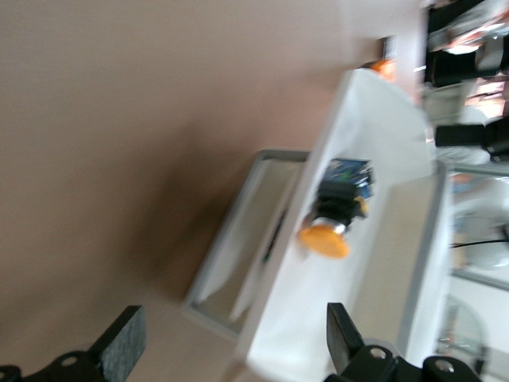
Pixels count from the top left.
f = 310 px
Suppose you drive the end effector forward by 0.043 m. Would you still come up short of the button at (336, 210)? (Y/N) Y
Say the depth of the drawer at (381, 160). approx. 0.382 m
how far left or right do the fingers have to go to be in line with the drawer at (381, 160) right by 0.164 m
